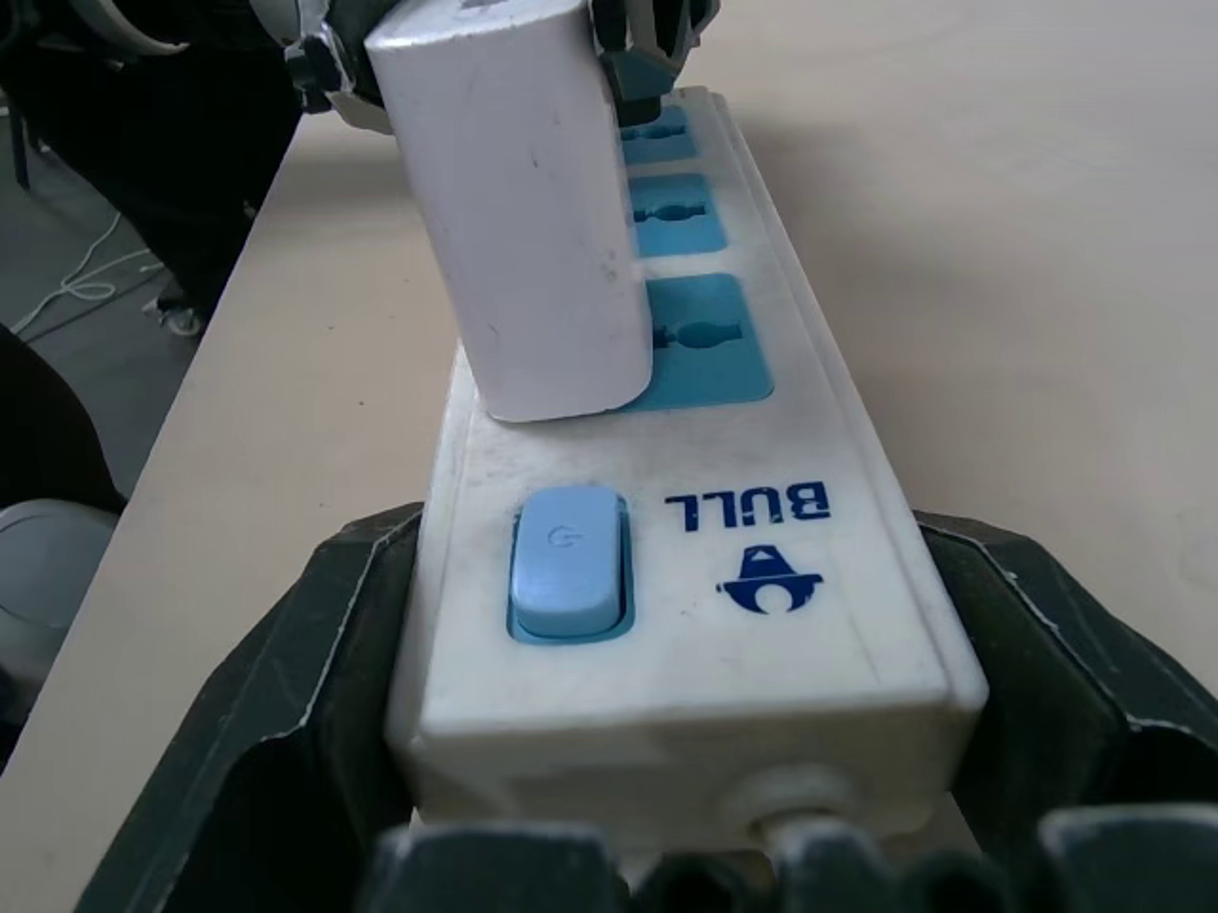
grip width for the switch located at (x=564, y=594) (mm): 11
